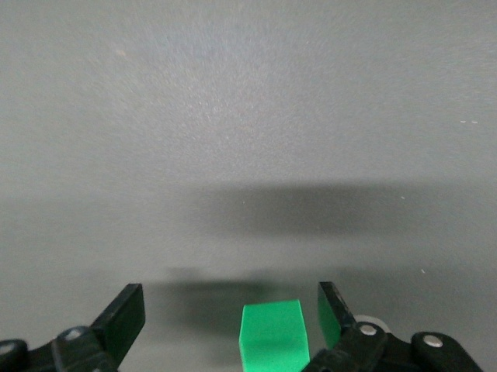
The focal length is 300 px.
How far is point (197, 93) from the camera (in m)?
0.164
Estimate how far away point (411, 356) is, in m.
0.098
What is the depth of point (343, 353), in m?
0.087
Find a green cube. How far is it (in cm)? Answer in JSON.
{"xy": [272, 335], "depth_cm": 15.3}
